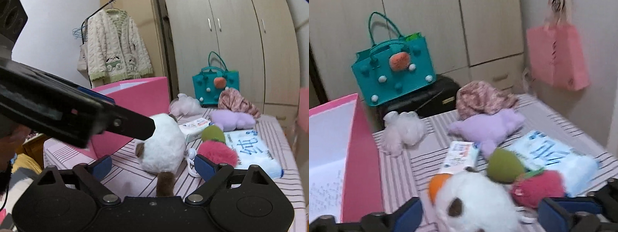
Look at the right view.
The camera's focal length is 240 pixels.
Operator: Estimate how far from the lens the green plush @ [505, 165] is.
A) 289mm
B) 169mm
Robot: A)
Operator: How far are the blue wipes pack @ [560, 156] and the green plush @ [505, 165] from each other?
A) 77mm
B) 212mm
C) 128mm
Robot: A)
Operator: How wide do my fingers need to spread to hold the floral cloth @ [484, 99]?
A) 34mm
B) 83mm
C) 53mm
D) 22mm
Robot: C)
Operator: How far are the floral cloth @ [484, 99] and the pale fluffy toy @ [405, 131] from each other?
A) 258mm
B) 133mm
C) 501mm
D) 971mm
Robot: B)
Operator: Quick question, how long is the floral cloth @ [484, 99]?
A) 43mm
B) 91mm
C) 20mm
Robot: B)
